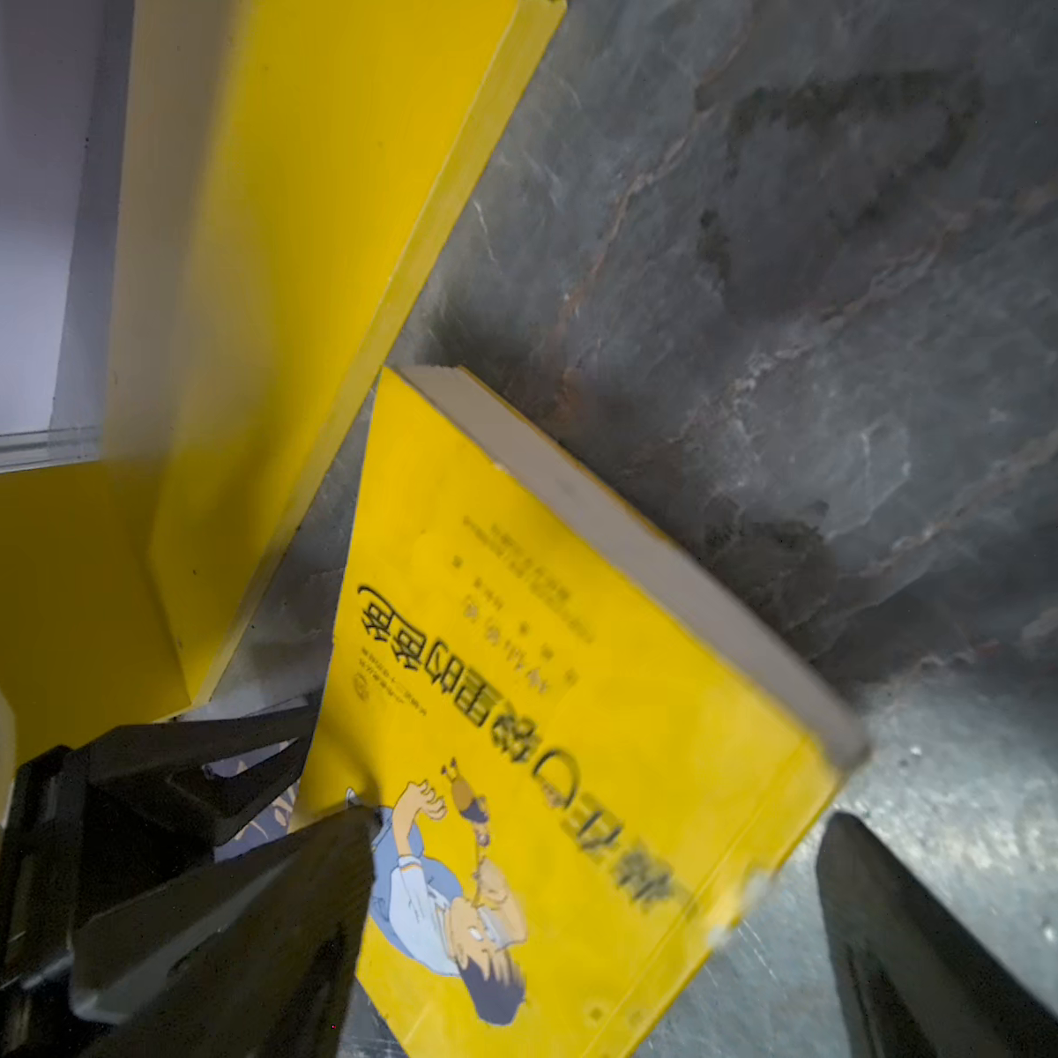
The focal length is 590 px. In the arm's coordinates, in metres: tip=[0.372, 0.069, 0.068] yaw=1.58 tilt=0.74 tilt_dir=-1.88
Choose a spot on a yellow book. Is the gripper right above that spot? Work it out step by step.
Yellow book: pixel (597, 747)
Going straight down, the gripper lands at: (692, 746)
Offset right in the image ≈ -0.023 m
Offset up in the image ≈ -0.010 m
Image right, in the arm's axes = (cos(yaw), sin(yaw)) = (cos(1.58), sin(1.58)) = (-0.009, 1.000)
Image up, in the arm's axes = (-sin(yaw), cos(yaw)) = (-1.000, -0.009)
Move = offset right × image right + offset up × image up = -0.023 × (-0.009, 1.000) + (-0.010) × (-1.000, -0.009) = (0.010, -0.023) m
Goal = tip + move = (0.372, 0.069) + (0.010, -0.023) = (0.382, 0.046) m
Length of the move = √(0.010² + (-0.023)²) = 0.025 m
Lined up (within 0.02 m)? 0.025 ≥ 0.02, so no
